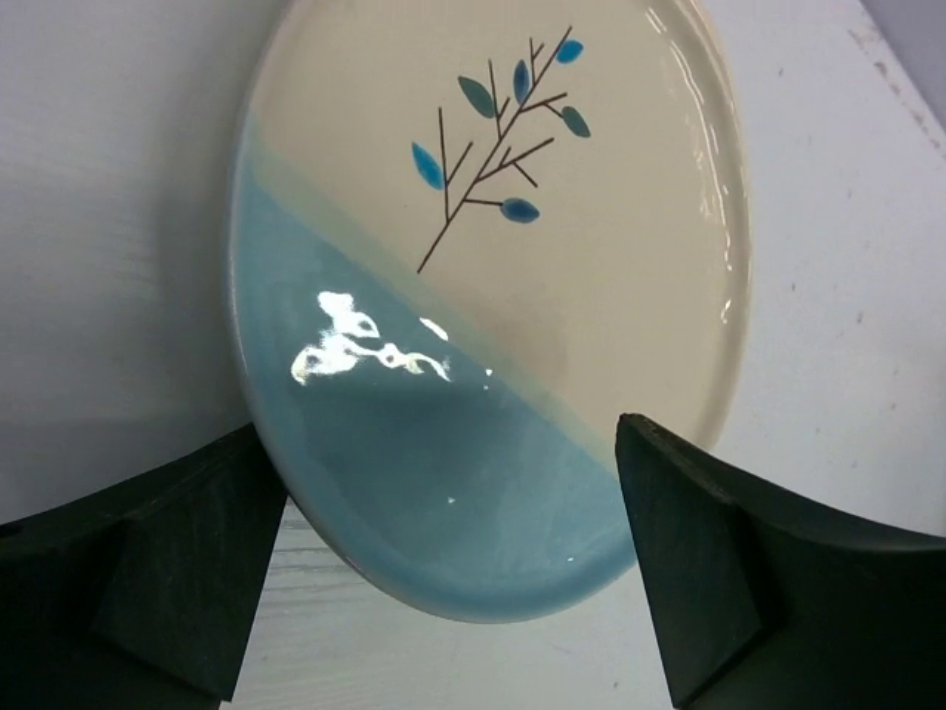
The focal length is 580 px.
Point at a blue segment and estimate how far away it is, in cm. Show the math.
Pixel: (429, 169)
Opposite edges: (412, 146), (442, 186)
Apparent span = sqrt((442 - 412)^2 + (186 - 146)^2) = 50 px
Actual span ≈ 1.3 cm
Depth = focal length * actual span / apparent span = 580 * 1.3 / 50 = 15.1 cm
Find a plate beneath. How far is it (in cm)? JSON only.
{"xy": [491, 210], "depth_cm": 17.3}
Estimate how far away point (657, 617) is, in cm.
11.9
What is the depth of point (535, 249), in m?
0.186
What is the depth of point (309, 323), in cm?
13.9
